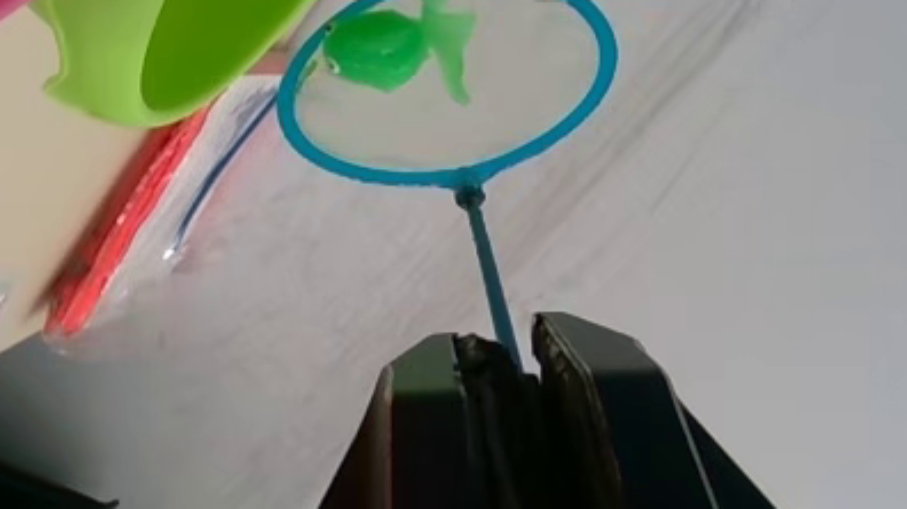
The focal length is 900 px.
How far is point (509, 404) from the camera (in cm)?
7.9
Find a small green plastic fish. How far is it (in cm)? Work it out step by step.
Pixel: (376, 47)
Edges: (351, 16), (472, 26)
Apparent size = sqrt((472 - 351)**2 + (26 - 16)**2) = 121 px
Real size ~ 2.6 cm
Distance from the camera = focal length * real size / apparent size = 900 * 2.6 / 121 = 19.3 cm
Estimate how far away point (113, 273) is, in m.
0.542
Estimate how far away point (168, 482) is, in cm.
86.9
